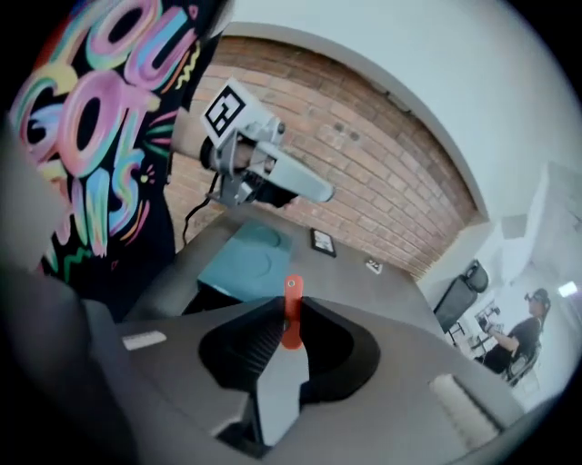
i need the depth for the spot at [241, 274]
24.1cm.

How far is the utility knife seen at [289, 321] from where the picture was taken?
10.1cm.

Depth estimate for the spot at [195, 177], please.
56.6cm.

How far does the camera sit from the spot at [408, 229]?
62.1cm.

